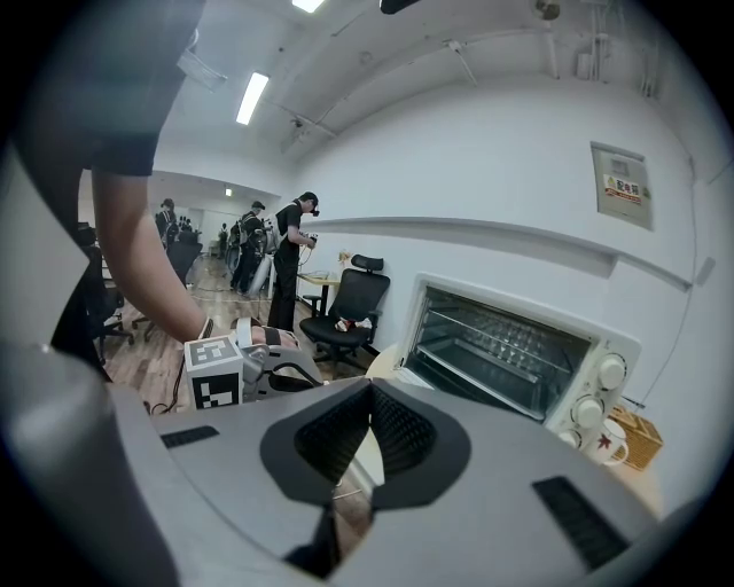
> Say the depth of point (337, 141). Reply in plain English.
224.6 cm from the camera.
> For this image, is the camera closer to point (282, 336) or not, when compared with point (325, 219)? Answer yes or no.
yes
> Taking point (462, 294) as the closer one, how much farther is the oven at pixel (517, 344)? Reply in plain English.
By about 8.5 cm.
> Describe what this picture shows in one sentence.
A fisheye view past a gripper's black jaws shows a white toaster oven on a table, an arm with a marker-covered device, and several people standing in a white room with a wooden floor.
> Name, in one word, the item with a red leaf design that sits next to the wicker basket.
Mug
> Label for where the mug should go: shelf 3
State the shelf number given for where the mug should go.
The mug should go on shelf 3.
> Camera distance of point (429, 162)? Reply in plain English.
128.0 cm.
